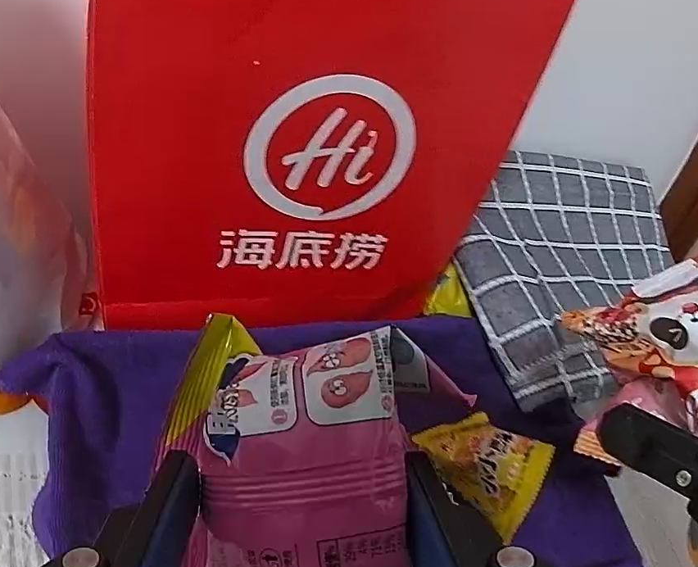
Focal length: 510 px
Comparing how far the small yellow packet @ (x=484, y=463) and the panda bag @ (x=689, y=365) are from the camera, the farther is the small yellow packet.
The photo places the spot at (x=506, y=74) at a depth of 23.6 centimetres.
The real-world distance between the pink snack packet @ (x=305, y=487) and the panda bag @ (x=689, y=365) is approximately 12.6 centimetres.
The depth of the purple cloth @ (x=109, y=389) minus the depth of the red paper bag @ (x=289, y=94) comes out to 4.9 centimetres.
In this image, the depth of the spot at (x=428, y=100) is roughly 23.3 centimetres.
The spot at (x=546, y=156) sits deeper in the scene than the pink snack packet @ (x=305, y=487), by 36.7 centimetres.
